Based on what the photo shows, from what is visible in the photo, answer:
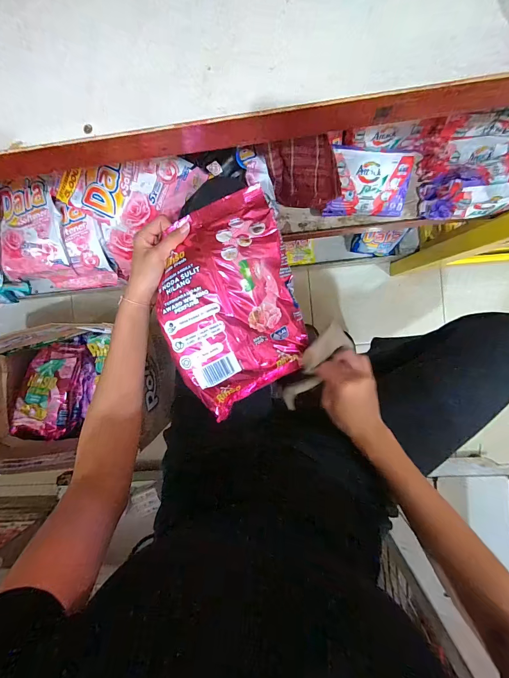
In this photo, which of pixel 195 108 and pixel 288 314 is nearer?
pixel 195 108

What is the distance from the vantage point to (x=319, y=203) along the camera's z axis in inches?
21.10

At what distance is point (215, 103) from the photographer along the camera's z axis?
0.234m

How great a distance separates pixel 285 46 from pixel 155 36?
0.104 m

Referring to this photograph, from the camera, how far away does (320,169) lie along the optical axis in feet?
1.647

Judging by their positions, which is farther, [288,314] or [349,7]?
[288,314]

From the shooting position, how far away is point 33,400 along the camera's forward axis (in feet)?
2.830

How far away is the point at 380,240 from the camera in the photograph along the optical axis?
0.828 meters

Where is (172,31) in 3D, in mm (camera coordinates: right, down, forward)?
(-65, -246, 232)

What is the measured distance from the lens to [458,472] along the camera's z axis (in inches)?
37.93

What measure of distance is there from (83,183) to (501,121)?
2.116ft

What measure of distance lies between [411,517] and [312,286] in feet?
2.433

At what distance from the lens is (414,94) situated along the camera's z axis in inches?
8.46

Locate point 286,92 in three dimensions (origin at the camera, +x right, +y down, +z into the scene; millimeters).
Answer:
(24, -190, 232)

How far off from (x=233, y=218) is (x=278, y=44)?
178 mm

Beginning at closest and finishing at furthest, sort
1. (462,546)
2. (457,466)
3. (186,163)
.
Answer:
(462,546)
(186,163)
(457,466)

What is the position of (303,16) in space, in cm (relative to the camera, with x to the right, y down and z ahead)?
(3.7, -24.5, 22.6)

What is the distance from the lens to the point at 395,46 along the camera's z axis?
227 mm

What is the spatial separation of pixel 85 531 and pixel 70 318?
99.6 centimetres

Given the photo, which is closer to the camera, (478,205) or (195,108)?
(195,108)

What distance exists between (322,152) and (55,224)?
478 mm

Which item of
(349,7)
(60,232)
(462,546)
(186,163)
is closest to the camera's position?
(349,7)

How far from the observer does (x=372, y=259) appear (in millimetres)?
900
